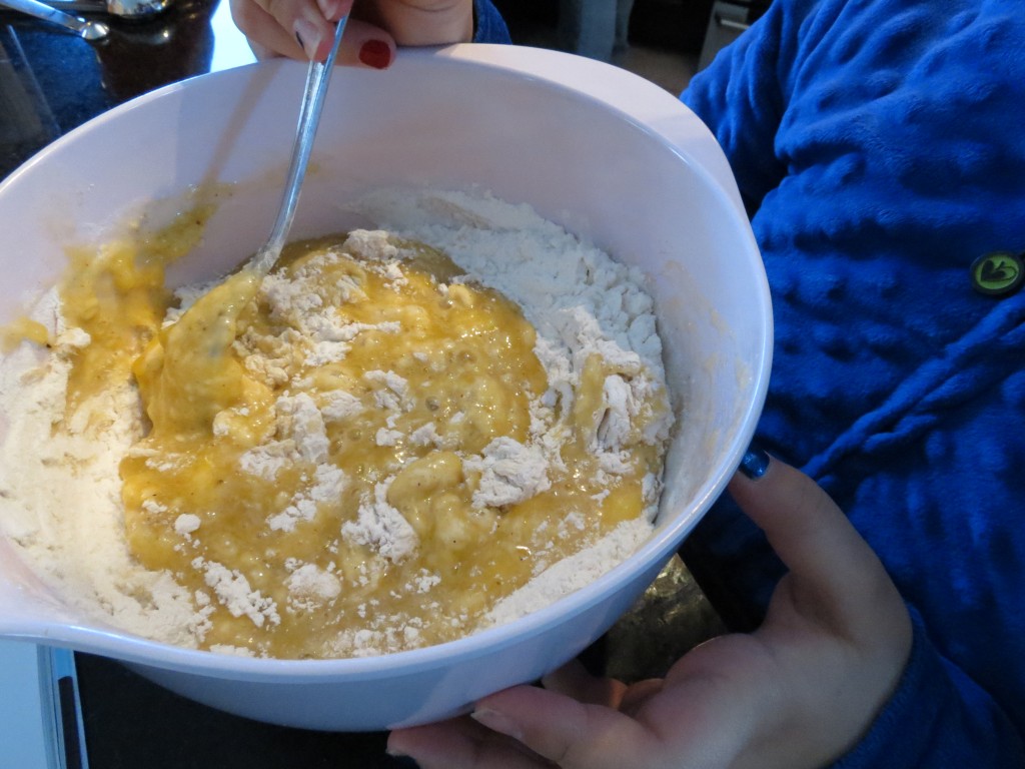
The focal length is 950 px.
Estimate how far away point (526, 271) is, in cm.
36.4
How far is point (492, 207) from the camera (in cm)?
37.3
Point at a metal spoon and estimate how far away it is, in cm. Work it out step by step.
Pixel: (298, 157)
Edges: (261, 275), (341, 17)
Apparent size = sqrt((341 - 261)**2 + (275 - 17)**2) = 270 px
True size ~ 9.5 cm
Distance = focal length * true size / apparent size = 950 * 9.5 / 270 = 33.4 cm
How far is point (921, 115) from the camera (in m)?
0.30
